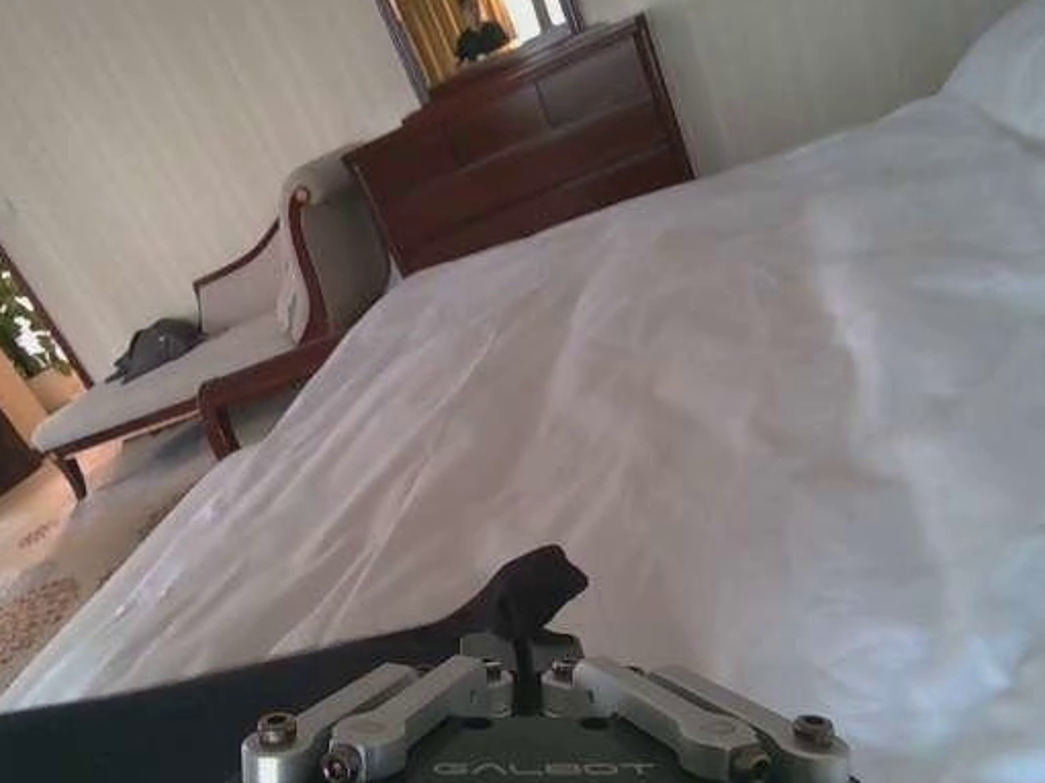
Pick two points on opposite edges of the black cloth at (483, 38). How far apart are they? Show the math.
Actual size ≈ 18.8 cm
Endpoints: (456, 50), (501, 31)
Size in the image = sqrt((501 - 456)^2 + (50 - 31)^2) = 49 px
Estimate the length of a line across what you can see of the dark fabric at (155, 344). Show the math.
Actual size ≈ 44.9 cm
Endpoints: (115, 365), (195, 325)
Size in the image = sqrt((195 - 115)^2 + (365 - 325)^2) = 89 px
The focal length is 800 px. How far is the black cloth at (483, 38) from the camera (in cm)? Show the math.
Depth = focal length * actual size / size in the image = 800 * 18.8 / 49 = 306.9 cm
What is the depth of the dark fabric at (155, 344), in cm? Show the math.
Depth = focal length * actual size / size in the image = 800 * 44.9 / 89 = 403.6 cm
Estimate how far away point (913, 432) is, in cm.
50.2
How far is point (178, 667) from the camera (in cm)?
62.1
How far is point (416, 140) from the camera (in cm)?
289.0
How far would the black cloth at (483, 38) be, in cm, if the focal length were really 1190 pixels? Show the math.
Depth = focal length * actual size / size in the image = 1190 * 18.8 / 49 = 456.6 cm
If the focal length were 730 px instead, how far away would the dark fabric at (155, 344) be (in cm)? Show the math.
Depth = focal length * actual size / size in the image = 730 * 44.9 / 89 = 368.3 cm
